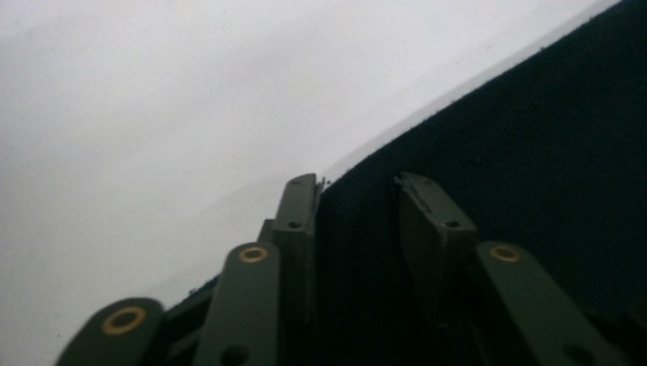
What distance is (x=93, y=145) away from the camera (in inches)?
4.98

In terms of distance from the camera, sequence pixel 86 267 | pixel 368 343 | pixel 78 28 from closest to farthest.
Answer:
pixel 368 343 → pixel 86 267 → pixel 78 28

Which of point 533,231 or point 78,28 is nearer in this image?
point 533,231

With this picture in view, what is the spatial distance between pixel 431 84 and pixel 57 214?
148mm

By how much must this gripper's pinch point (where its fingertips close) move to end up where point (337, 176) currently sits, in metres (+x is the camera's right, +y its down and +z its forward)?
(-0.006, -0.009, 0.000)

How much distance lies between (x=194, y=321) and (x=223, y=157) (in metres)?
0.070

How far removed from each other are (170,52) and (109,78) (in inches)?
1.07

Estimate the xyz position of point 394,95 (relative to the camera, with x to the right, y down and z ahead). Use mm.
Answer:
(29, -35, 132)

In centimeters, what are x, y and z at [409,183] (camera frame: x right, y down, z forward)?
(2.4, 0.0, 9.3)

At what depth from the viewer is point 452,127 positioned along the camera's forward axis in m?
0.102

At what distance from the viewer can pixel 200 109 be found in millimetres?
132

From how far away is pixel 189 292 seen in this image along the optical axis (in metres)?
0.106

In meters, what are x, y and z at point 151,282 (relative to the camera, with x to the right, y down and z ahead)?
(-0.056, 0.033, 0.107)

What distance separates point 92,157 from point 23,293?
0.050 meters

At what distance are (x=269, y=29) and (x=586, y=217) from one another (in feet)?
0.450

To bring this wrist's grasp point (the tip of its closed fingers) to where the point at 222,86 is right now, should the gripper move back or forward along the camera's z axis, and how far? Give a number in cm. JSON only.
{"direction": "forward", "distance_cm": 2.3}

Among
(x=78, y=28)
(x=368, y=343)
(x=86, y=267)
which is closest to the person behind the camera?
(x=368, y=343)

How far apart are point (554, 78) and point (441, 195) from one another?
0.067 meters

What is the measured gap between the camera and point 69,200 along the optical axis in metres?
0.118

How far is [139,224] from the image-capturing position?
0.376 ft

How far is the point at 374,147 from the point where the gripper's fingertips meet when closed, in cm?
2.4

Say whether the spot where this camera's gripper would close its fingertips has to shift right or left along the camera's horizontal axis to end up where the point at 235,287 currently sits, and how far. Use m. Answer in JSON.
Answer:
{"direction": "left", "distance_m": 0.026}

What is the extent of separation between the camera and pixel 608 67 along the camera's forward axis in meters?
0.115

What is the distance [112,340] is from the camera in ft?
0.167

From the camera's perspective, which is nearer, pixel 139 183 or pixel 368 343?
pixel 368 343

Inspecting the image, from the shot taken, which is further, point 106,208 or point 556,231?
point 106,208

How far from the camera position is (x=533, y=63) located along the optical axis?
0.113 metres
